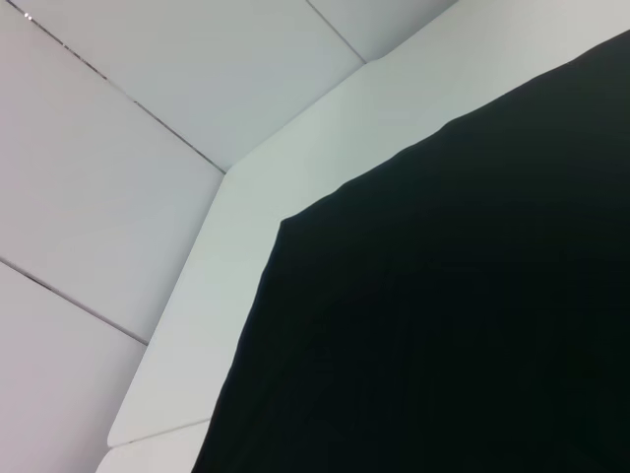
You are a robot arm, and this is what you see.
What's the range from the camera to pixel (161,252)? approximately 107.9cm
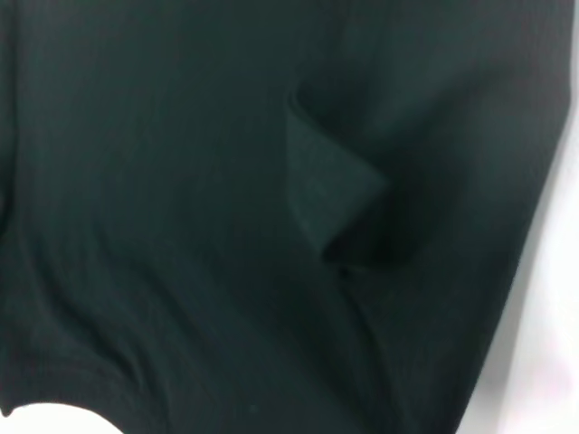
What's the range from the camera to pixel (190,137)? approximately 33.9cm
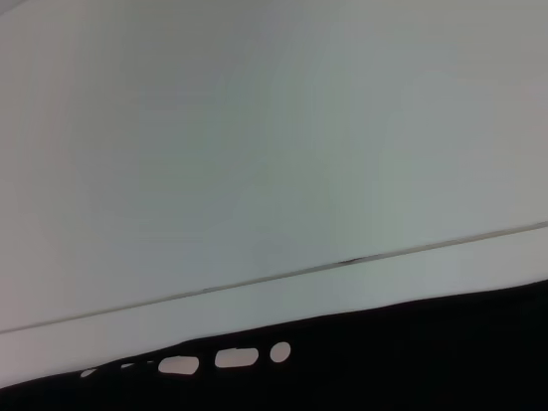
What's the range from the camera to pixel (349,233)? approximately 39.7cm
